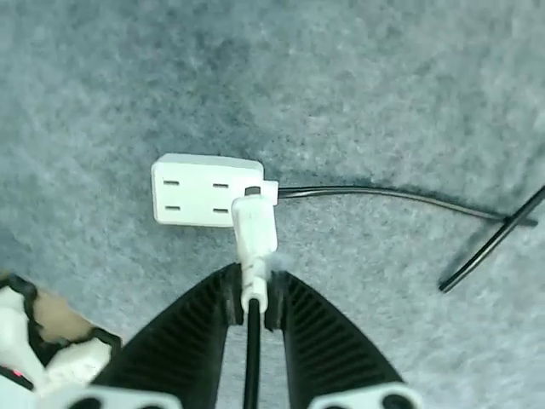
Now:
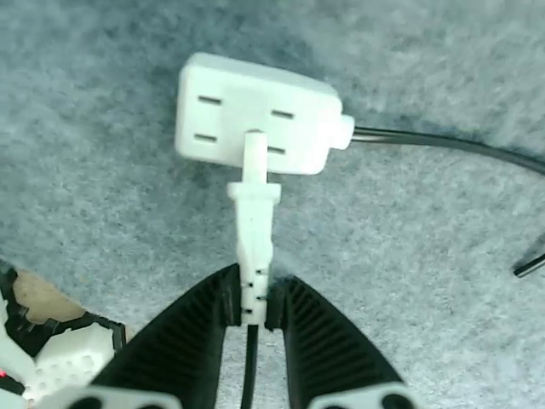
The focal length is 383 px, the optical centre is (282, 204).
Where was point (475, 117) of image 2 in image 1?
[381, 161]
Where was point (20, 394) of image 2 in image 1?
[31, 390]
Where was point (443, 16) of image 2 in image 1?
[341, 92]
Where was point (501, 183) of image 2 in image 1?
[414, 213]
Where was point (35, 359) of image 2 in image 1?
[45, 367]
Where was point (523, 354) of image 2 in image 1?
[475, 376]
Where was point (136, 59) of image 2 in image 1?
[134, 126]
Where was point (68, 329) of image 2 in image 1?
[73, 343]
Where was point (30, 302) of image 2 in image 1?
[45, 321]
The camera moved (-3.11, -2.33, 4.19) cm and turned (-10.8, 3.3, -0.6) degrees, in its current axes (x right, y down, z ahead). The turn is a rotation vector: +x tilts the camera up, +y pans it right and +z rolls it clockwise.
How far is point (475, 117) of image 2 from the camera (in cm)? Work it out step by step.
Match in image 1: (381, 161)
Lens distortion: small
With the camera's turn undone = (381, 161) rotated by (10.8, -3.3, 0.6) degrees = (362, 87)
Disparity in x = 362 - 475 = -113 px
Pixels from centre = 362 - 282 = 80 px
Depth = (focal length · move right - pixels from centre · move ahead) / disparity = (383 · (-3.11) - 80 · 4.19) / (-113) = (-1191.13 - 335.2) / (-113) = -1526.33 / (-113) = 13.5 cm
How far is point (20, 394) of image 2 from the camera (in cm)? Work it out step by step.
Match in image 1: (31, 390)
Lens distortion: small
With the camera's turn undone = (31, 390) rotated by (10.8, -3.3, 0.6) degrees = (16, 310)
Disparity in y = 310 - 394 = -84 px
Pixels from centre = 310 - 204 = 106 px
Depth = (focal length · move down - pixels from centre · move ahead) / disparity = (383 · (-2.33) - 106 · 4.19) / (-84) = (-892.39 - 444.14) / (-84) = -1336.53 / (-84) = 15.9 cm
